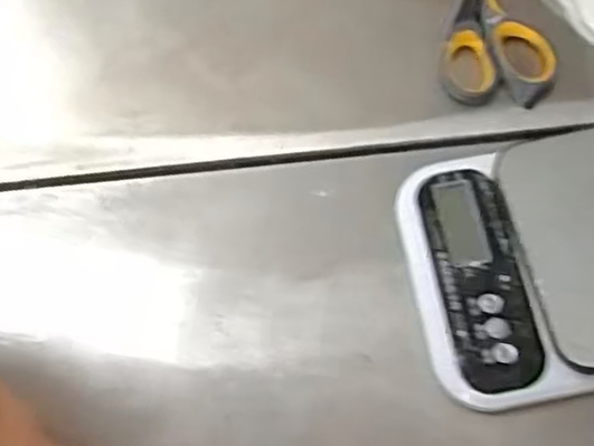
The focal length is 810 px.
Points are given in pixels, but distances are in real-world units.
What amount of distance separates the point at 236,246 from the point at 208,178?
50mm

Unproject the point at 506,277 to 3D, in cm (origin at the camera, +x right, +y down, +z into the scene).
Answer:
(11.6, 3.0, 44.3)

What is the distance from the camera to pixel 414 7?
54.1 cm

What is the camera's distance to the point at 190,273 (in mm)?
488

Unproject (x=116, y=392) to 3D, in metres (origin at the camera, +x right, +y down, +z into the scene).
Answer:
(-0.100, 0.095, 0.460)

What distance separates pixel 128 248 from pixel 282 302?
0.332ft

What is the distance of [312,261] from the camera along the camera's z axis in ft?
1.59

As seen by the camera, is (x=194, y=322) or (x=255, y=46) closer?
(x=194, y=322)

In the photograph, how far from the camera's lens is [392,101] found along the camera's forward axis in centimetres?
51.2

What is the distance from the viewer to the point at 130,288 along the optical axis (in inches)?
19.16

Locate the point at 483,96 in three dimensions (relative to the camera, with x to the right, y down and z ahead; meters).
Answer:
(0.119, -0.080, 0.506)

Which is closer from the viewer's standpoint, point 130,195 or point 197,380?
point 197,380

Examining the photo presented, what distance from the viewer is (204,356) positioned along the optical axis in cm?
46.5

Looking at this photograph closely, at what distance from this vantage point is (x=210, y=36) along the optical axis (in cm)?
56.1

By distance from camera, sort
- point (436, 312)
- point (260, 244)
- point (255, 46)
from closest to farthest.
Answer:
point (436, 312) → point (260, 244) → point (255, 46)

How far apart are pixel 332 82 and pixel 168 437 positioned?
0.790 feet

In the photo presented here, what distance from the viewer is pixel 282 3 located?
0.56 meters

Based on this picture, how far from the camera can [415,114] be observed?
1.664 ft

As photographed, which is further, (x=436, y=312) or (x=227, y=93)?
(x=227, y=93)

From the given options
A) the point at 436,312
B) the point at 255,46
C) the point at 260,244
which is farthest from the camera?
the point at 255,46

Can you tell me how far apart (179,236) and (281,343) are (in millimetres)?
93

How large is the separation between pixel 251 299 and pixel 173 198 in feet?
0.27

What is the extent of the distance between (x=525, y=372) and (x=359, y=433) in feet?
0.32
